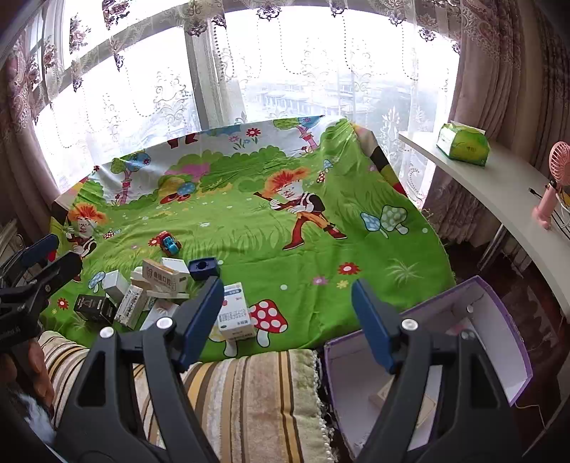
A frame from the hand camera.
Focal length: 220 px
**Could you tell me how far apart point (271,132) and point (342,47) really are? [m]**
Close to 0.365m.

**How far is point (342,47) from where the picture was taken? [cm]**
Looks like 50.0cm.

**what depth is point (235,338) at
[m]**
Depth: 0.249m.

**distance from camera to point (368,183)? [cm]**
Its depth is about 42.2cm.

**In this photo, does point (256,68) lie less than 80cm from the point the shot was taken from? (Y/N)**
Y

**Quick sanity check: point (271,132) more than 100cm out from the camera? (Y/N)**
N

